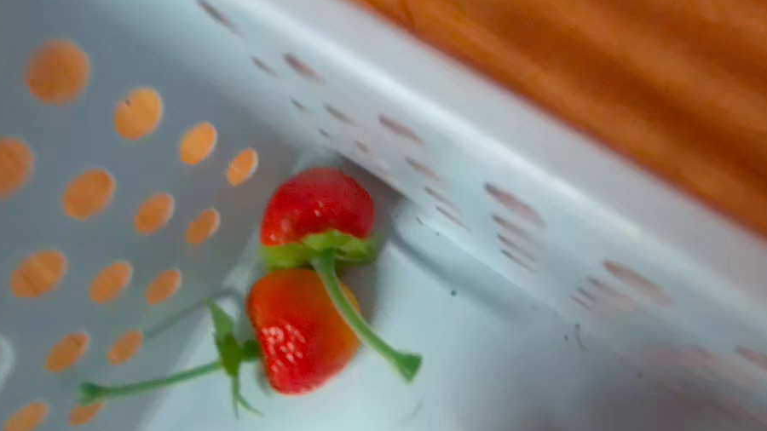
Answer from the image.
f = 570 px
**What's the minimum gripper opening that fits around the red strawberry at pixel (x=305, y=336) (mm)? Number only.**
18

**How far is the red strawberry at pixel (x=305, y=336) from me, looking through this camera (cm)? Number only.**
12.4

